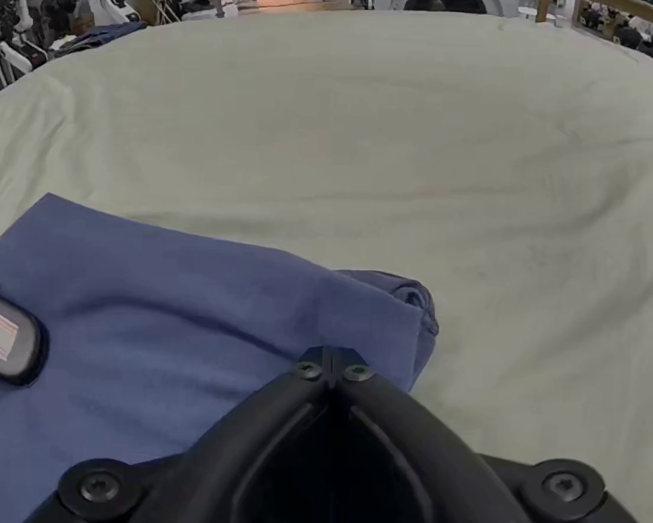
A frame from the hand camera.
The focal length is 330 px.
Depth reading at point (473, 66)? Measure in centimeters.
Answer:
About 34.6 centimeters.
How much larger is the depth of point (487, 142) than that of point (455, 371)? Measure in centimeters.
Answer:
About 10.1 centimeters.
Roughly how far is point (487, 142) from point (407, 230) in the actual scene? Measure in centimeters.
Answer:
About 12.2 centimeters.
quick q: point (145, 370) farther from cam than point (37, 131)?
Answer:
No.
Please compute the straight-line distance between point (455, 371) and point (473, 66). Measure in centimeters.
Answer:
About 38.3 centimeters.
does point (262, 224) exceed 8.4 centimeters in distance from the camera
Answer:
Yes.
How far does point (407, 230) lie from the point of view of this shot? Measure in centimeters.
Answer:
About 17.7 centimeters.
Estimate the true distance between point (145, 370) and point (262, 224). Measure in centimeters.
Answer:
About 11.0 centimeters.
